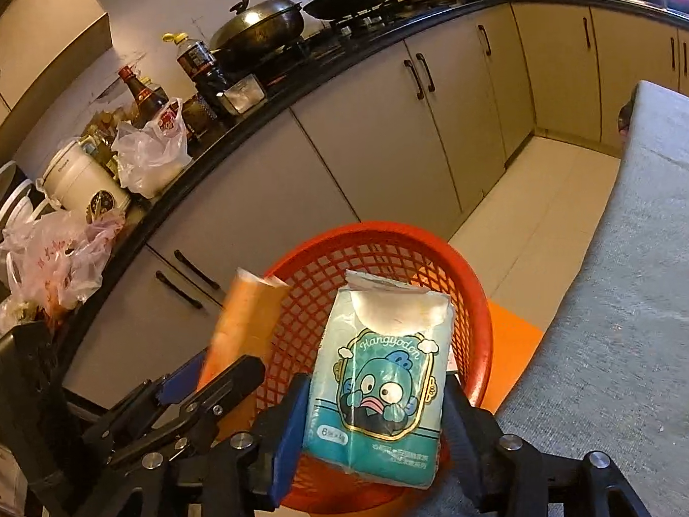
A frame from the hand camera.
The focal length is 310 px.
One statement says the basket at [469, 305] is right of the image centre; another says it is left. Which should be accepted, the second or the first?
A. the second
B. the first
B
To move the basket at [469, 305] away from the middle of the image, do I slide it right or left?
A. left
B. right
B
